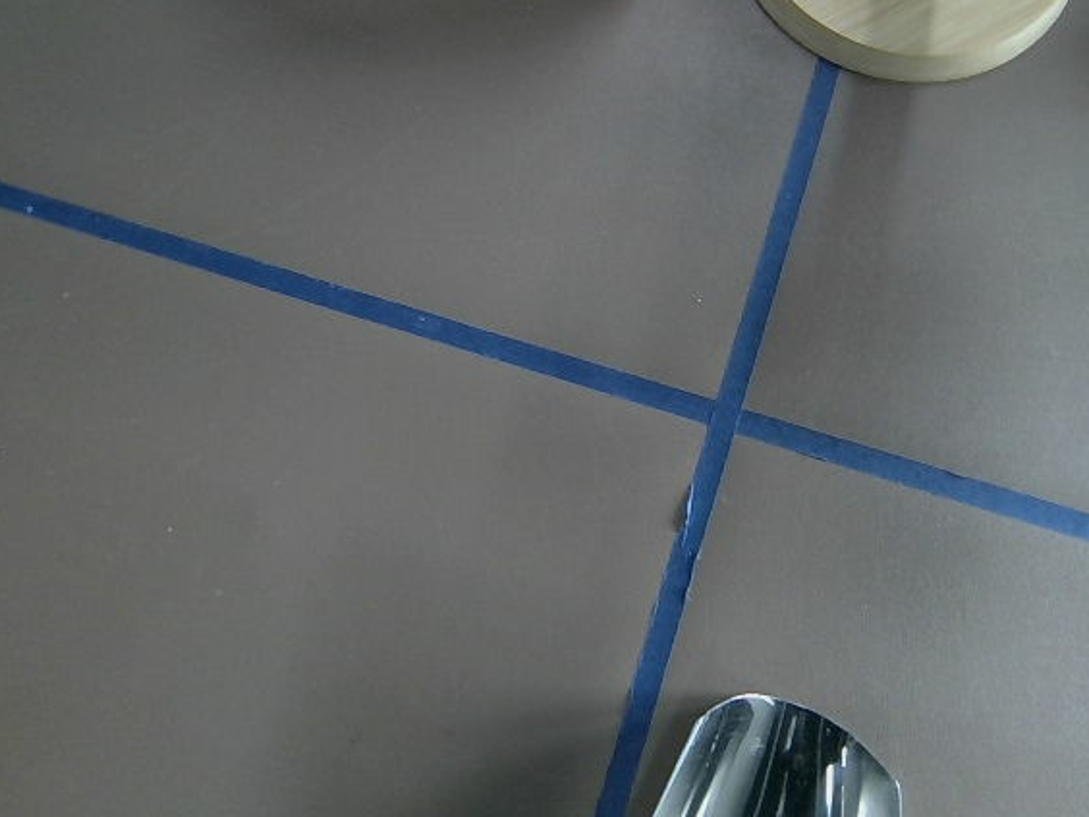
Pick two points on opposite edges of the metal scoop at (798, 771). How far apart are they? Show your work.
Actual span: about 7.3 cm
Edge pixels: (674, 771), (887, 771)
Span in pixels = 887 - 674 = 213 px
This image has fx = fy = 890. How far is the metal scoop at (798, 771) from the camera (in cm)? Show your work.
Distance = focal length * actual span / span in pixels = 890 * 7.3 / 213 = 30.5 cm
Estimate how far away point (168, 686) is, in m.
0.318
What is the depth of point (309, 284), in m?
0.351
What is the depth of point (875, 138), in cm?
37.0
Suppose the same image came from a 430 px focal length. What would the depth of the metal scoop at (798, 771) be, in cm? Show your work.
Distance = focal length * actual span / span in pixels = 430 * 7.3 / 213 = 14.7 cm
